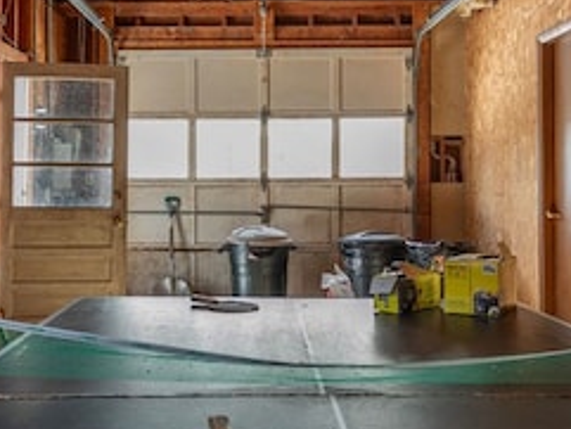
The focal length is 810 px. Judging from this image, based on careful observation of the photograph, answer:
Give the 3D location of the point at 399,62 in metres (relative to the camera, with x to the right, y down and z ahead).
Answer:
(1.16, -1.54, 8.46)

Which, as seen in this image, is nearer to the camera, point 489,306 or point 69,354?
point 69,354

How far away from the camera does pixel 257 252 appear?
24.0 ft

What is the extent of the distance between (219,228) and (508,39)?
333 centimetres

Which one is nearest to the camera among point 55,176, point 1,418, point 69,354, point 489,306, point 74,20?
point 1,418

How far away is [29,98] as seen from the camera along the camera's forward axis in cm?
584

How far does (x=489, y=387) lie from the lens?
1.89m

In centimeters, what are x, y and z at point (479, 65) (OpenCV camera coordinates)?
(180, -137, 765)

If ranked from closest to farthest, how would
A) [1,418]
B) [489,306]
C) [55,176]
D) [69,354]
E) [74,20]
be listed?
[1,418]
[69,354]
[489,306]
[55,176]
[74,20]

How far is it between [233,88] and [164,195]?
51.5 inches

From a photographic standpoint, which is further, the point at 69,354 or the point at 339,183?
the point at 339,183

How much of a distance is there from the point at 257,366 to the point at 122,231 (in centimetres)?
386

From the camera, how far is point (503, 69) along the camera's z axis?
683 centimetres

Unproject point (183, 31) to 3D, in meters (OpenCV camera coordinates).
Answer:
(-1.06, -1.86, 8.44)

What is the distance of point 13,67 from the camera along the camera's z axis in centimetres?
560

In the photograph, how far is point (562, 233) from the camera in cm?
562

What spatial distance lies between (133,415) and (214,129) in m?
6.87

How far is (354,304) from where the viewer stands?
3.43 metres

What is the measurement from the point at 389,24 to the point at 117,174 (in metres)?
3.99

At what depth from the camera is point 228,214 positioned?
326 inches

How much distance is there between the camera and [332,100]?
8.40m

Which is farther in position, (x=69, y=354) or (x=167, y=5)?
(x=167, y=5)

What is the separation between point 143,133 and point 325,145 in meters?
1.88
